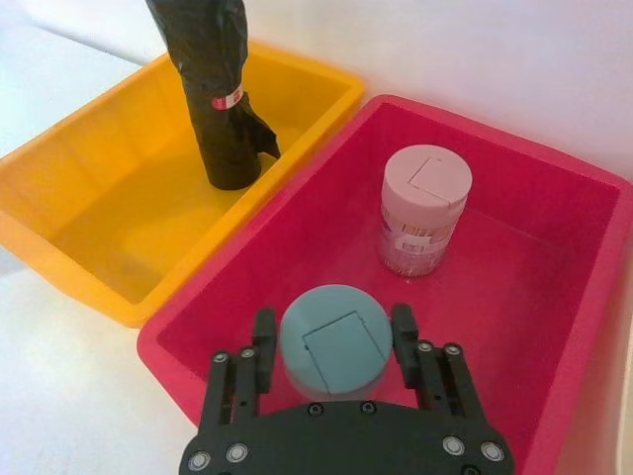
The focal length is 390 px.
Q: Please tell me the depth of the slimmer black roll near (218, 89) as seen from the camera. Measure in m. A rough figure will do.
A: 0.25
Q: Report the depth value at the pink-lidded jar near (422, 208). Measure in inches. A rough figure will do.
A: 8
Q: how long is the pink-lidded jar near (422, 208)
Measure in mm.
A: 89
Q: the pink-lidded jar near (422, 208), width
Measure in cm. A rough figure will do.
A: 5
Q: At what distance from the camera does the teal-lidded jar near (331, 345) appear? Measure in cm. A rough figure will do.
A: 16
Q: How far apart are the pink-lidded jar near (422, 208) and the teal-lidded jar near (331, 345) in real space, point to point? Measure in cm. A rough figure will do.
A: 10
